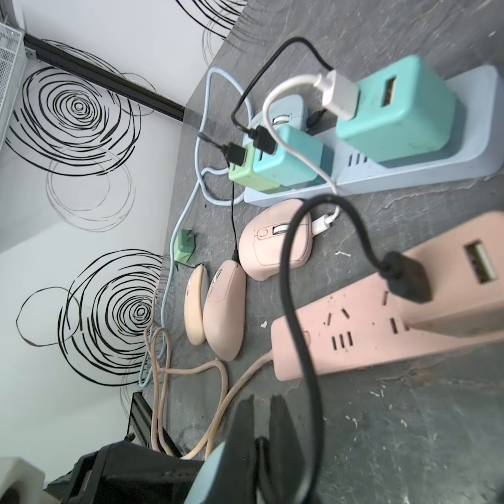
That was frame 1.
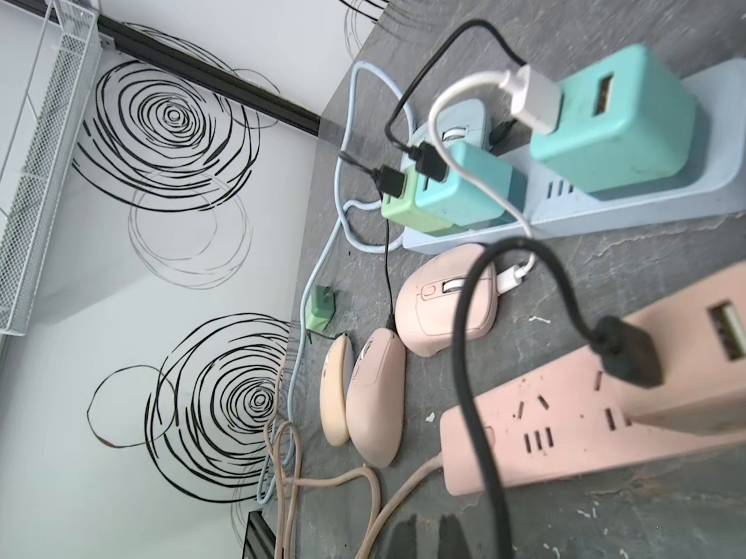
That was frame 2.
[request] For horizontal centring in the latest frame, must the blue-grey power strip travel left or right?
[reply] Left.
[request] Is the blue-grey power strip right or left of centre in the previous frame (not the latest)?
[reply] Right.
